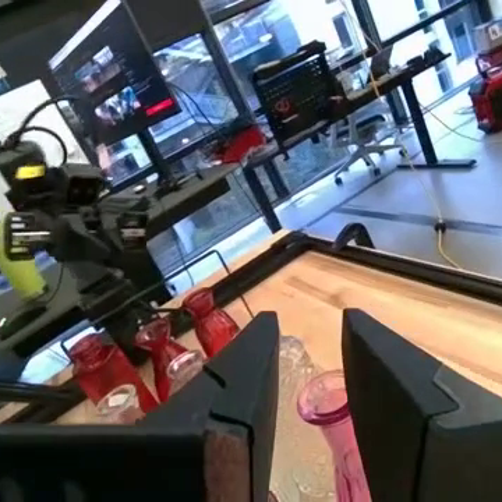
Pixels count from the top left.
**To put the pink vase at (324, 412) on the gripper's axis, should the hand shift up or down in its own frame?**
down

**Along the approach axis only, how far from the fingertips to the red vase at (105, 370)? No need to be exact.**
roughly 29cm

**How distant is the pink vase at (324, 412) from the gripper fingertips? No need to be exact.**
roughly 13cm

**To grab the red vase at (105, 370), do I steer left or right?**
left

